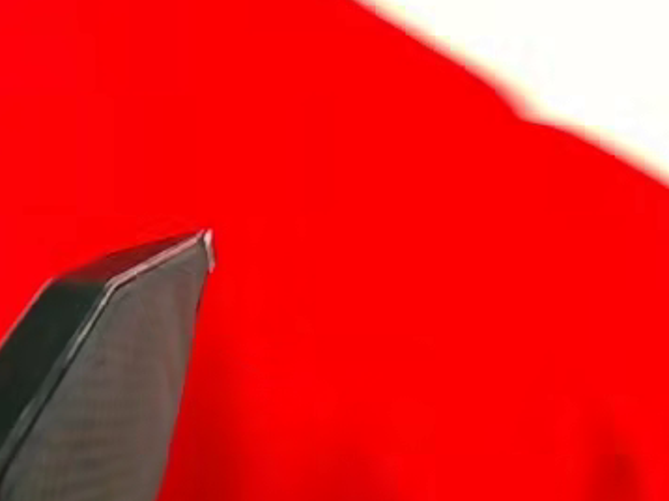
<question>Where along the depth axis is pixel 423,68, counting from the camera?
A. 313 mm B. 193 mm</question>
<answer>B</answer>
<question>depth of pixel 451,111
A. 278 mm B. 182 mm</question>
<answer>B</answer>
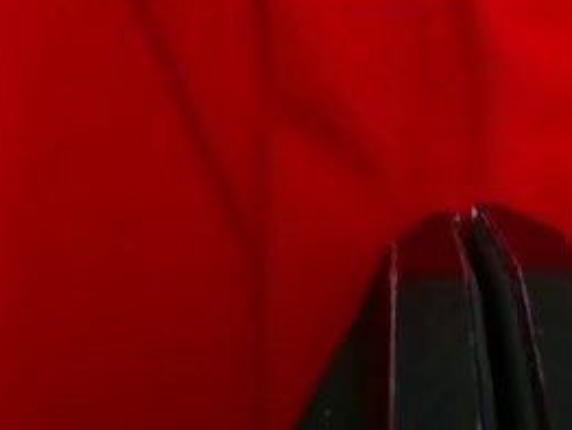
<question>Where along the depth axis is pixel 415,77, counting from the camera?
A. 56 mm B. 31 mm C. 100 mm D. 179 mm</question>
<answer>C</answer>
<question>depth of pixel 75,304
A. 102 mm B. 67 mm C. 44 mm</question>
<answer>A</answer>
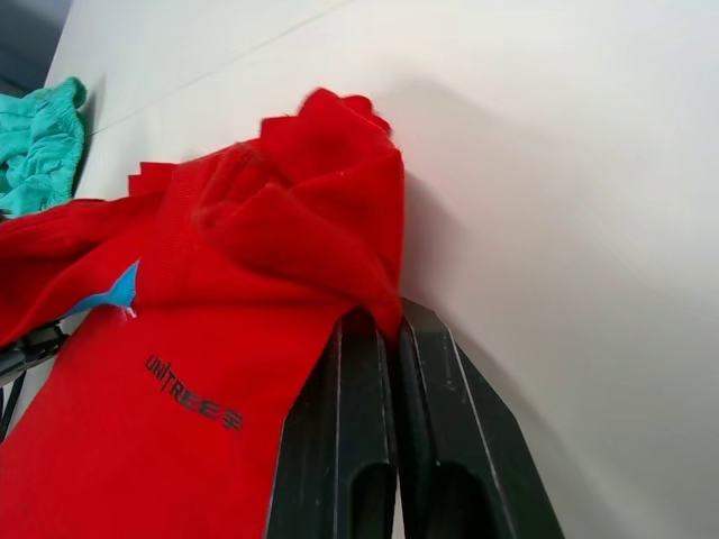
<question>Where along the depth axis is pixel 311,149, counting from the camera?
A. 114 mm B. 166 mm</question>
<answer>A</answer>
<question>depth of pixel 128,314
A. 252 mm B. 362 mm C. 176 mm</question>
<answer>C</answer>
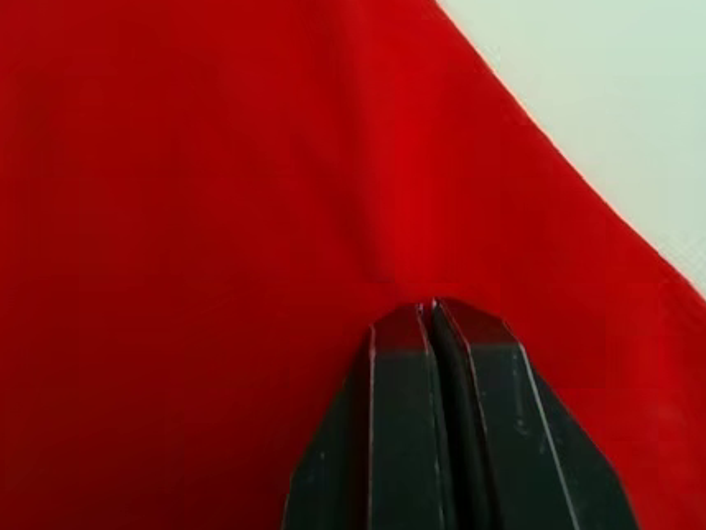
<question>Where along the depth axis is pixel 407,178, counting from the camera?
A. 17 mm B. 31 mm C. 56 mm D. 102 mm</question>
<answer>D</answer>
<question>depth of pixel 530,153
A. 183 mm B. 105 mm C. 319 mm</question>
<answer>B</answer>
